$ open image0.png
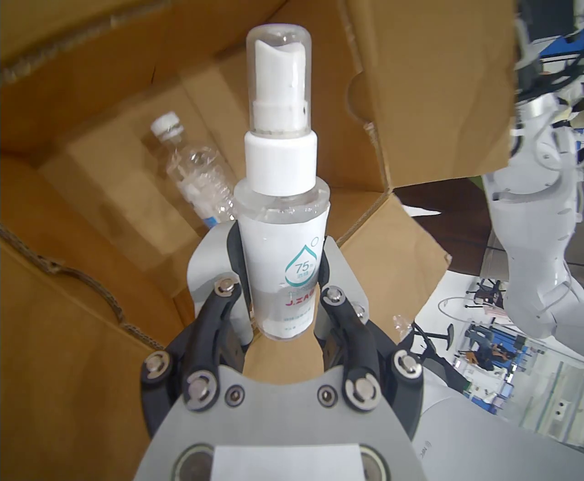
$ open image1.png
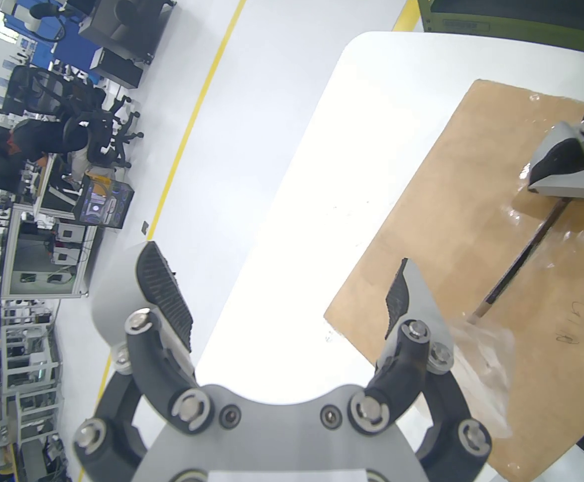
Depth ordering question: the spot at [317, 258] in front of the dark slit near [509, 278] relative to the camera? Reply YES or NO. NO.
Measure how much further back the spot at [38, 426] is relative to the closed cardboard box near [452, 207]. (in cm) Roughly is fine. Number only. 294
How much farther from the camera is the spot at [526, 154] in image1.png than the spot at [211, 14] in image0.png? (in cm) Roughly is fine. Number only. 6
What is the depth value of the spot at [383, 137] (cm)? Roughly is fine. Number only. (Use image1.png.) 45
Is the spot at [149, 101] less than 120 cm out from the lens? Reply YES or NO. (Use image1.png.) NO.
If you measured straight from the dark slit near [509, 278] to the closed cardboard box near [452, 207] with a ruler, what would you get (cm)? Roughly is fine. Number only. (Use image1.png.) 8
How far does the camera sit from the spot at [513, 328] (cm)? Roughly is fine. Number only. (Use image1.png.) 20
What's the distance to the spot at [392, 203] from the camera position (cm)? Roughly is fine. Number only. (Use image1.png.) 43
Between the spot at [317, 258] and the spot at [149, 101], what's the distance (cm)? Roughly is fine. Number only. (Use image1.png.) 305
